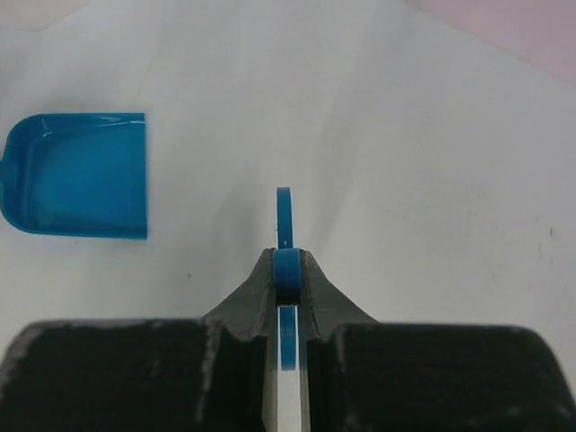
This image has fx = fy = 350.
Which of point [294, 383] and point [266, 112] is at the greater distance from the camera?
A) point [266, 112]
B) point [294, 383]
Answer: A
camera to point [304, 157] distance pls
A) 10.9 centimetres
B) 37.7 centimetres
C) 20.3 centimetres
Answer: B
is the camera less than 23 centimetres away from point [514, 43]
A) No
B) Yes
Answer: A
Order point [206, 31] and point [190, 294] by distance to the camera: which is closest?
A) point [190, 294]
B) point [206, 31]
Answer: A
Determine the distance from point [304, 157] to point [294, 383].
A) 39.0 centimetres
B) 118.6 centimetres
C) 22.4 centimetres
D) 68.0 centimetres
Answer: C
